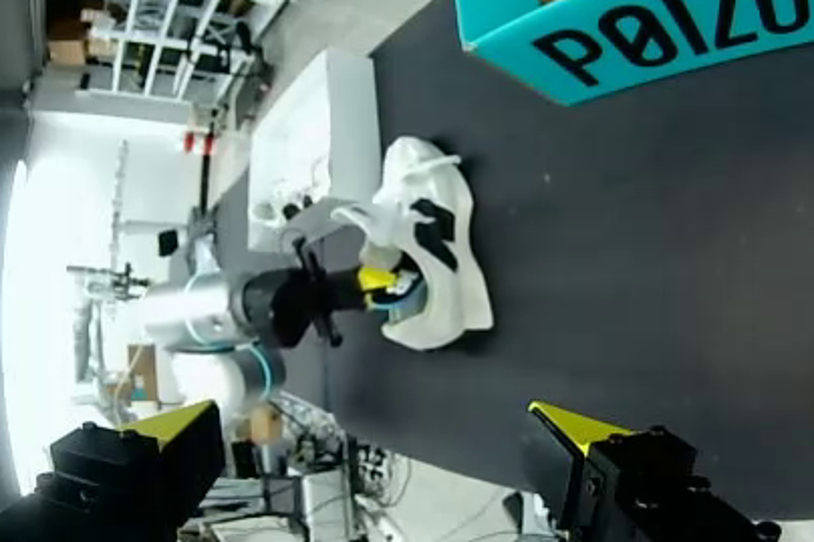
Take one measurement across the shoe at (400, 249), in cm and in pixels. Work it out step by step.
True size ≈ 13.7 cm
Endpoints: (363, 263), (469, 224)
Size in pixels = sqrt((469 - 363)^2 + (263 - 224)^2) = 113 px
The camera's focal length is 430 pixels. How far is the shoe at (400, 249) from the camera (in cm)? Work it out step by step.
Distance = focal length * true size / size in pixels = 430 * 13.7 / 113 = 52.1 cm
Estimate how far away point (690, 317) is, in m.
0.30
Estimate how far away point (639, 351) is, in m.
0.33
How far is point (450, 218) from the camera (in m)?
0.50
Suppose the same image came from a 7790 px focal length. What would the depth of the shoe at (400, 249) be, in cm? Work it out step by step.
Distance = focal length * true size / size in pixels = 7790 * 13.7 / 113 = 944.5 cm
